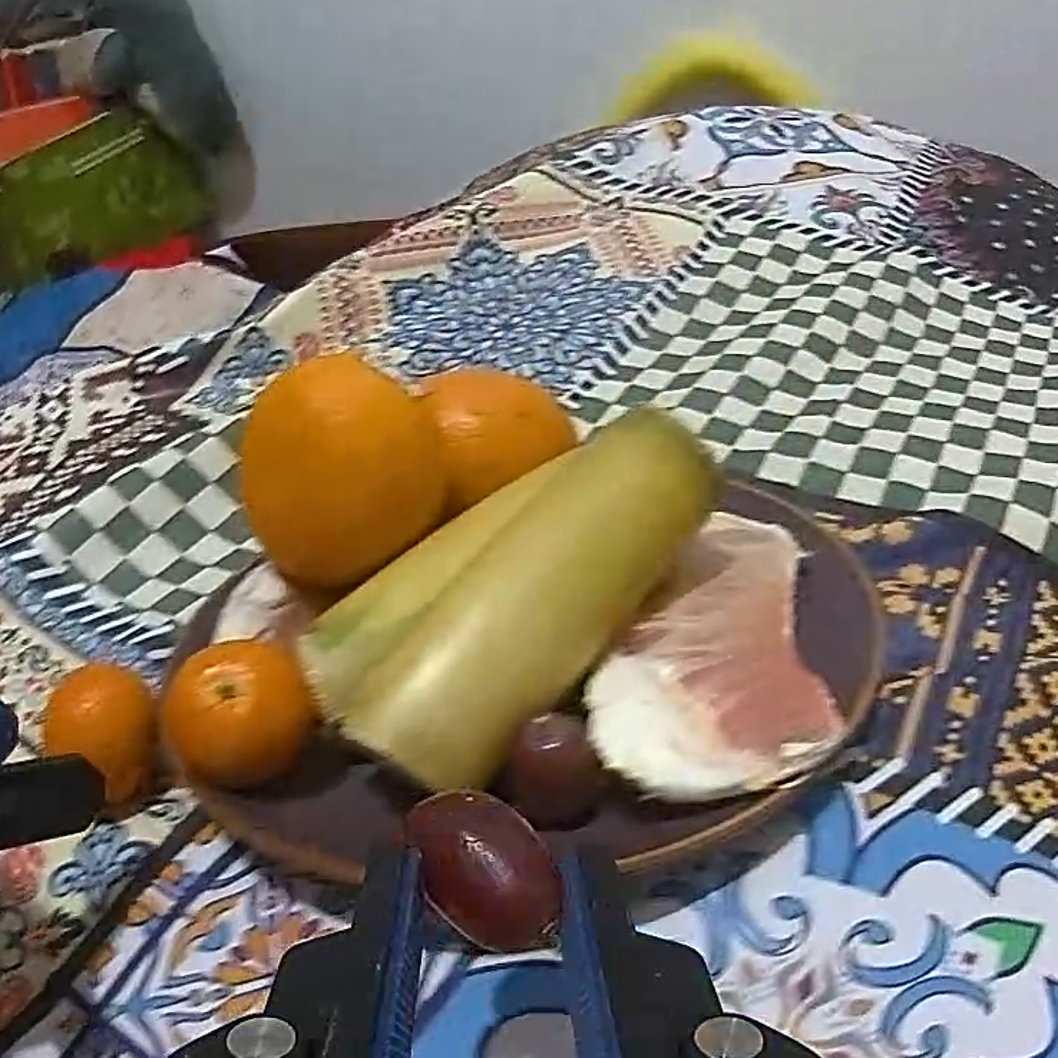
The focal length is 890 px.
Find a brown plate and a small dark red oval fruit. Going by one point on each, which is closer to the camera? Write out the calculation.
Brown plate: at (318, 823), depth ≈ 19.6 cm
Small dark red oval fruit: at (486, 869), depth ≈ 12.2 cm
Comparison: 12.2 < 19.6
Answer: small dark red oval fruit
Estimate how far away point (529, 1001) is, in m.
0.170
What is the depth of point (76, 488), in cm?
33.4
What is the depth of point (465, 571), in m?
0.205
